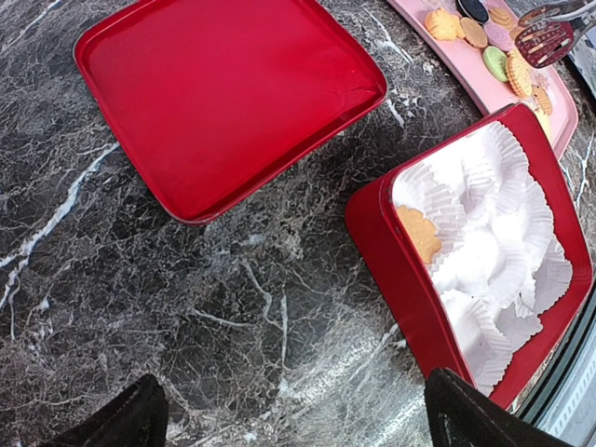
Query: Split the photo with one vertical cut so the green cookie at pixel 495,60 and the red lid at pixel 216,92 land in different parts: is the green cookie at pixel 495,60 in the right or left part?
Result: right
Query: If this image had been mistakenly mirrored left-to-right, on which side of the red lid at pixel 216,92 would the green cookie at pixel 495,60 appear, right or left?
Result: left
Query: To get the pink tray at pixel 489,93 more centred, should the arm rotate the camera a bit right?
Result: yes
